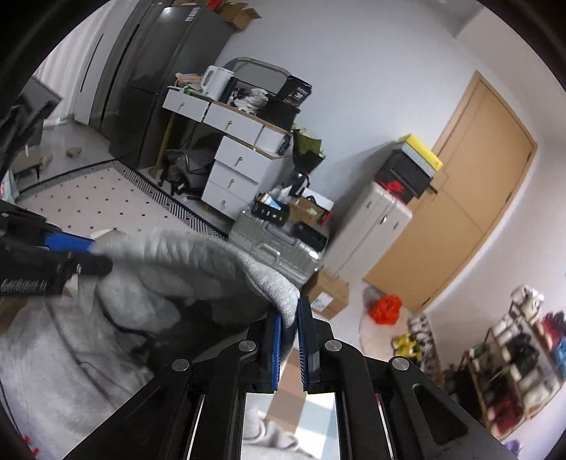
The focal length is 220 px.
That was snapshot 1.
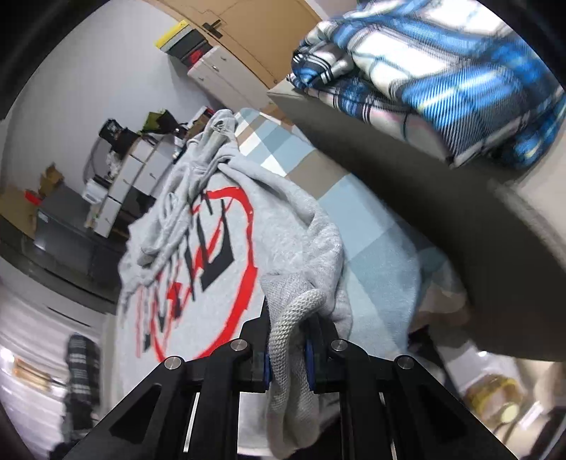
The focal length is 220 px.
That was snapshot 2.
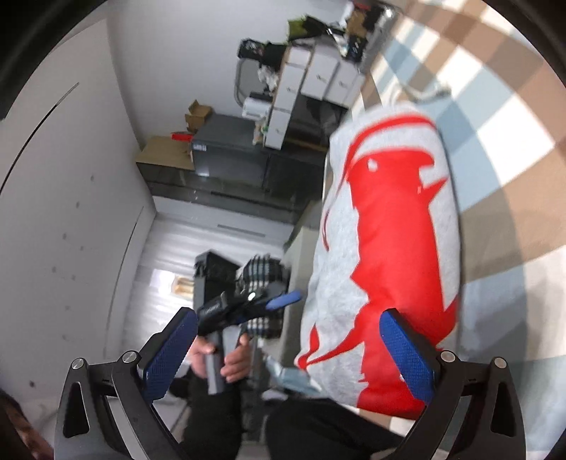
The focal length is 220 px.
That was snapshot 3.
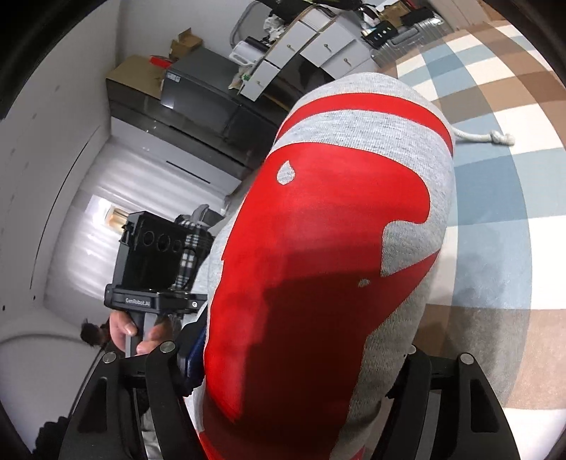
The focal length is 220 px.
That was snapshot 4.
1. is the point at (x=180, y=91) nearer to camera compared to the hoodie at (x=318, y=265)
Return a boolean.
false
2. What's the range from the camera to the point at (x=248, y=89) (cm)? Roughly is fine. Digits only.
132
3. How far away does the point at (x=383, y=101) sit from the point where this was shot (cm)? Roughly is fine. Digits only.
6
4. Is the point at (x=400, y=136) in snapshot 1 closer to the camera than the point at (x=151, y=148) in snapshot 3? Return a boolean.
true
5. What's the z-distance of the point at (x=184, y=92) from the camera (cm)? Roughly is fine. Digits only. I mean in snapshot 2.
130
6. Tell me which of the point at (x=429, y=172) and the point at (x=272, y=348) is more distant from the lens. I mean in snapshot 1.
point at (x=429, y=172)
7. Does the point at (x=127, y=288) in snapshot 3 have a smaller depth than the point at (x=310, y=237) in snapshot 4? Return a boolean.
false
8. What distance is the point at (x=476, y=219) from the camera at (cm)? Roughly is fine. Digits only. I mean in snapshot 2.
7
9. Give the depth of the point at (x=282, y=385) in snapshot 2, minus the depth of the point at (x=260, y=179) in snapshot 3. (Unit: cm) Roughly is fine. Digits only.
-208
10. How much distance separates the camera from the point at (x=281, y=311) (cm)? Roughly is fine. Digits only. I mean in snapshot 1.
10
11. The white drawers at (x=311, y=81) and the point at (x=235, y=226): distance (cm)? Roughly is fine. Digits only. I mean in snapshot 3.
241
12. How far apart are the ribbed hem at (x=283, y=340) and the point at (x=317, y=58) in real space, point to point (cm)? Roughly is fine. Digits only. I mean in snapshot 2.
16
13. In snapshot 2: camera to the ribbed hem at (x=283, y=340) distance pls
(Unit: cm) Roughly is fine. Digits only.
8
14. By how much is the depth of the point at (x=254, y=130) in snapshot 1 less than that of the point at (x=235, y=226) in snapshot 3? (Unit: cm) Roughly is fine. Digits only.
219
